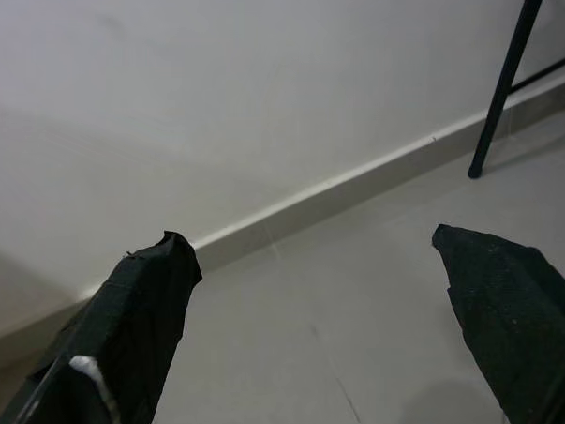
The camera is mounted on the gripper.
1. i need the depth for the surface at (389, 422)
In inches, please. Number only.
19.2
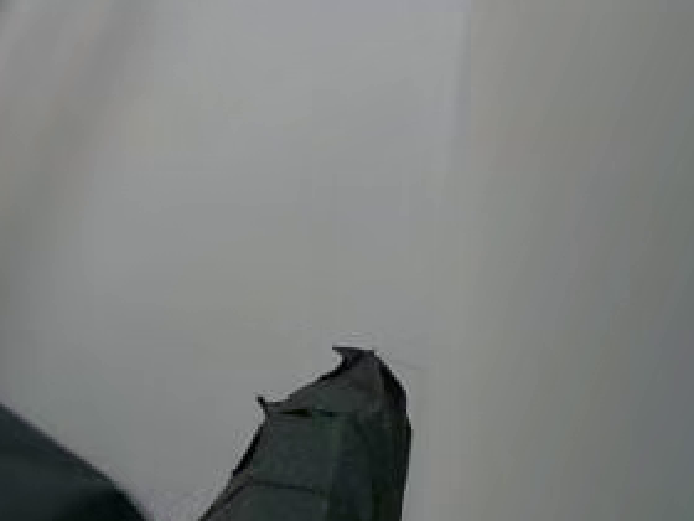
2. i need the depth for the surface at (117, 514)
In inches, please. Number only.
22.0
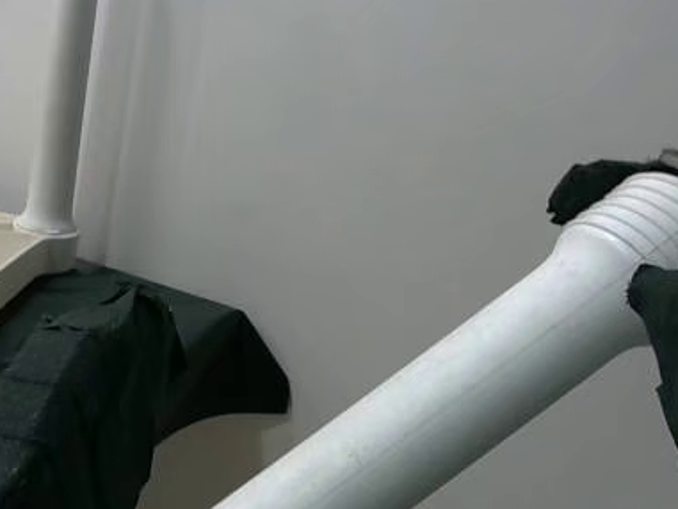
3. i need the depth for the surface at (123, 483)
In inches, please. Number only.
3.3
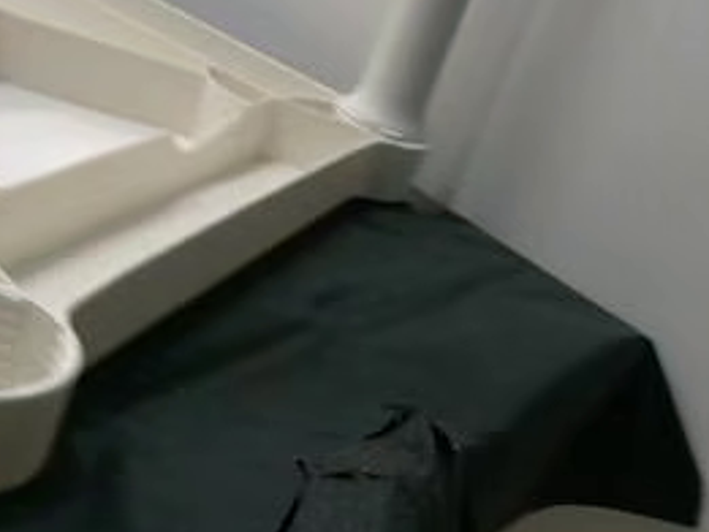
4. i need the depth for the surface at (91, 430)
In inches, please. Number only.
13.5
